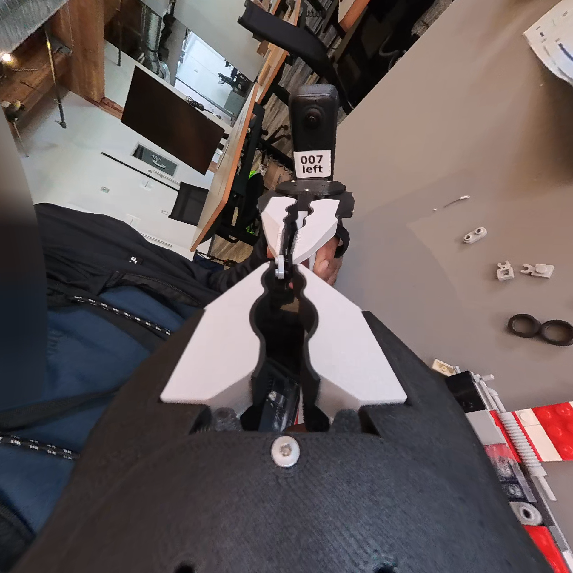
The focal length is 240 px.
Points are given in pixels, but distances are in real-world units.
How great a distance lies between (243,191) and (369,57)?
894mm

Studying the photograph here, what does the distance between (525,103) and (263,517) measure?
31.8 cm

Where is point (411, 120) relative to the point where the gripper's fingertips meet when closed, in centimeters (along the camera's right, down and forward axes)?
(15.8, -19.3, 14.8)

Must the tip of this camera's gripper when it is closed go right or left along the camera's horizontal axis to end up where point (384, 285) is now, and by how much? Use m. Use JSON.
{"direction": "right", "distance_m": 0.106}

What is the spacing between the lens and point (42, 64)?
3492 millimetres

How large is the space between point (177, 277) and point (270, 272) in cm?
28.9

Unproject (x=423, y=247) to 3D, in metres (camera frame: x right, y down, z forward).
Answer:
(0.132, -0.038, 0.232)

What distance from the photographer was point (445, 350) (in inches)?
7.41

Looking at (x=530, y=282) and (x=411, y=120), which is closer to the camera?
(x=530, y=282)

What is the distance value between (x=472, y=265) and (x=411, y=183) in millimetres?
125

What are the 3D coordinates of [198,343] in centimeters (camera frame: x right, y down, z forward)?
(-2.9, 1.9, 8.0)

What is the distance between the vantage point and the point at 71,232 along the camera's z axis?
0.33 m

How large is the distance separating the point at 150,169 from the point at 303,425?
19.470ft

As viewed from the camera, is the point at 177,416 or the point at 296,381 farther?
the point at 296,381

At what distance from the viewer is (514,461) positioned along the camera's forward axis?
0.12m

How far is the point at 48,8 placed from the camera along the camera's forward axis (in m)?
2.22

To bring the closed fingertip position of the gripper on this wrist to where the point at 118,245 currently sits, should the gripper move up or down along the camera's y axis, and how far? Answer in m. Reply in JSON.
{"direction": "up", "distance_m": 0.044}

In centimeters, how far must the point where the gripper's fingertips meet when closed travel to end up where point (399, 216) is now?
18.3

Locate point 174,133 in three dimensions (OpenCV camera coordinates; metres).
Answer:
(-0.920, -1.258, 1.973)

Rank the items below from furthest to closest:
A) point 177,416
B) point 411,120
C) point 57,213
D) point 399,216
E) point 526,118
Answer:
point 57,213 > point 411,120 > point 399,216 > point 526,118 > point 177,416

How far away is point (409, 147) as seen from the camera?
291 mm

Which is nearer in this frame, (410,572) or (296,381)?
(410,572)

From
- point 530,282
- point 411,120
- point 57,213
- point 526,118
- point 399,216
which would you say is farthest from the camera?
point 57,213

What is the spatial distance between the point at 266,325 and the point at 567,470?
14.36 inches

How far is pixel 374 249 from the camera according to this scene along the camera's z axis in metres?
0.28

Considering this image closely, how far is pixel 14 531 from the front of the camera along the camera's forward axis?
0.17 m

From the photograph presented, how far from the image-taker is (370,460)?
0.162ft
